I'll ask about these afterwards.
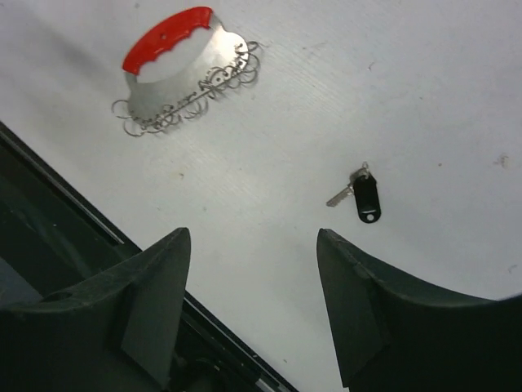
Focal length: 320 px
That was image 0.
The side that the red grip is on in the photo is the left.
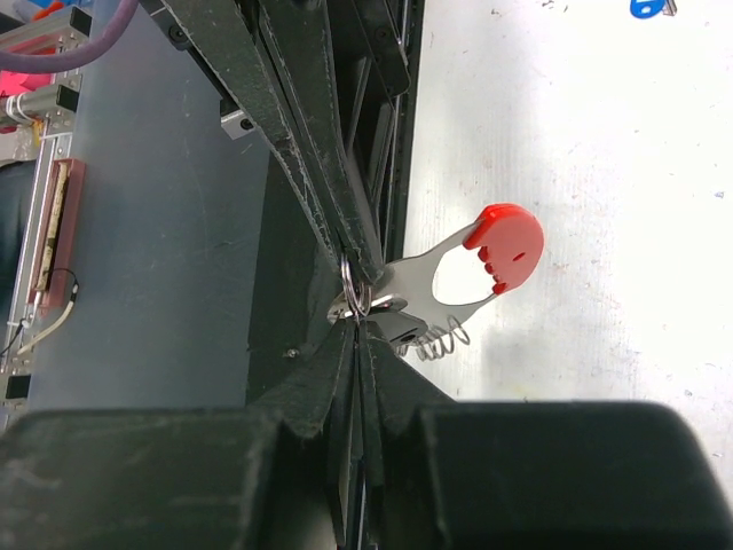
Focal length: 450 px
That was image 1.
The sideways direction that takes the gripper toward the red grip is right.
